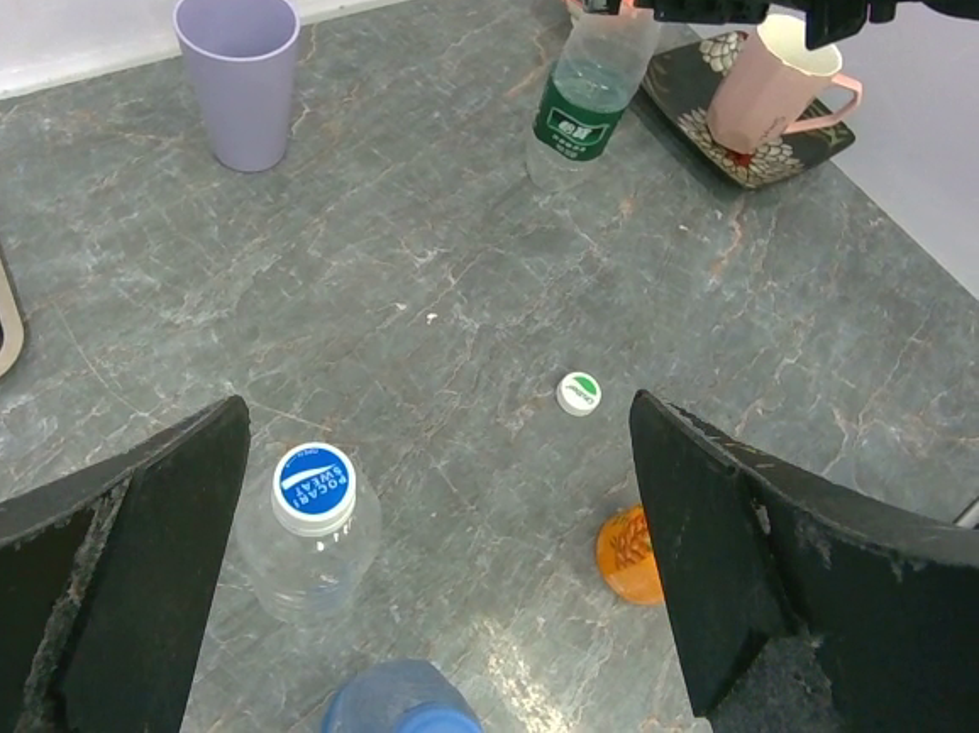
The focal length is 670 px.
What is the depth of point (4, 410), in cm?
43.3
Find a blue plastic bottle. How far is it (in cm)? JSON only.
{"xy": [397, 698], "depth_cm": 22.8}
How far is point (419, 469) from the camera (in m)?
0.46
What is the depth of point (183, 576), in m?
0.11
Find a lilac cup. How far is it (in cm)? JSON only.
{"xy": [236, 26], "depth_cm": 50.9}
